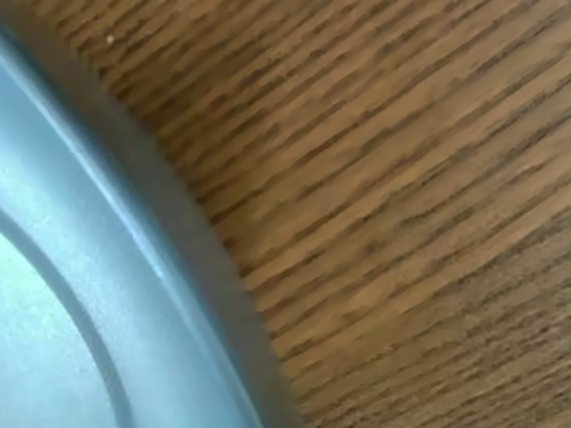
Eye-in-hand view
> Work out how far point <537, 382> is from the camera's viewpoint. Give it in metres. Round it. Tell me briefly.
Looks like 0.10 meters.
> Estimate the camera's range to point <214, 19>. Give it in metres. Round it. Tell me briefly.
The depth is 0.09 meters.
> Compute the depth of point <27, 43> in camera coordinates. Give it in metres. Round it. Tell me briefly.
Looks like 0.10 meters.
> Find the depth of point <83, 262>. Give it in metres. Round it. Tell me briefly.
Maybe 0.10 meters.
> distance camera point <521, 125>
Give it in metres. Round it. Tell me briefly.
It's roughly 0.09 meters from the lens.
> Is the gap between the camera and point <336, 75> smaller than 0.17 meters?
Yes
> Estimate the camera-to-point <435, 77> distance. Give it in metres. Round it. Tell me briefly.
I'd estimate 0.09 meters.
